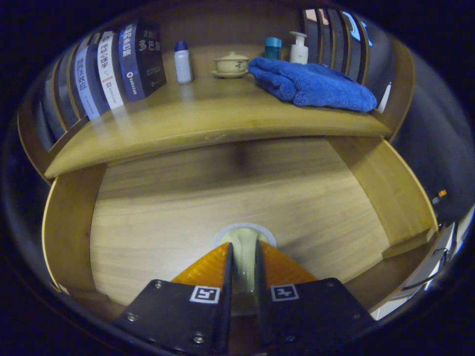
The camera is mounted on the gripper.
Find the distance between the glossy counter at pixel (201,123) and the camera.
13.8 centimeters.

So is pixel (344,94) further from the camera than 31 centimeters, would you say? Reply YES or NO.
NO.

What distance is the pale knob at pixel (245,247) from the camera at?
13.8 centimeters.

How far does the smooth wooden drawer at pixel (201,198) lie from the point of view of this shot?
22.8 centimeters.

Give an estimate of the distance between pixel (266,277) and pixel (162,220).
17.4 centimeters.

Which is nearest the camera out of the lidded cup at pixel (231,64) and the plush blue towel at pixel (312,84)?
The plush blue towel.

